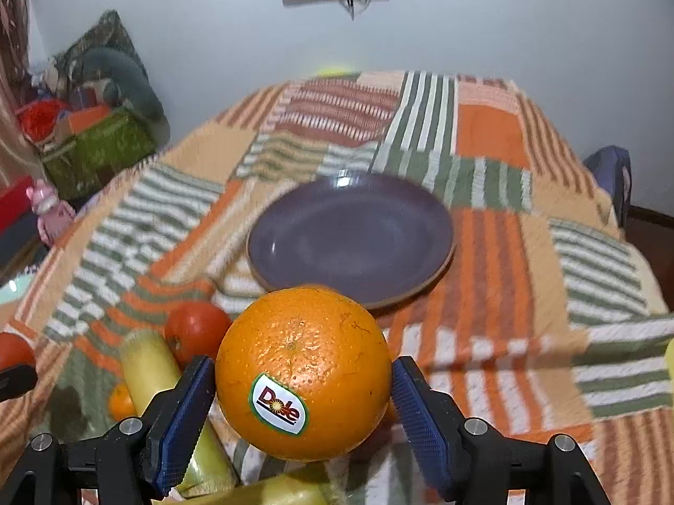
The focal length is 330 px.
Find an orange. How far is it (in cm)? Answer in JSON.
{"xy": [302, 362], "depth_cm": 9.7}
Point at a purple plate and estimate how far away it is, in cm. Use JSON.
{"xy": [367, 236], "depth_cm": 30.1}
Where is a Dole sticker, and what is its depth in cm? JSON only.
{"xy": [282, 409], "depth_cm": 9.2}
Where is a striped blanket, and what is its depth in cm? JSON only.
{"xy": [539, 328], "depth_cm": 19.0}
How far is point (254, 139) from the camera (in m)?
0.463
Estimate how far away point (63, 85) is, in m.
1.067
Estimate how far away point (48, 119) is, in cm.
107.0
